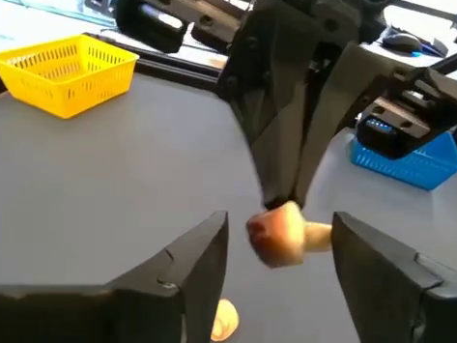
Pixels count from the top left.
How far the fingers are from the mushroom? Give it in cm. Leave out the unit.
=> 0.9
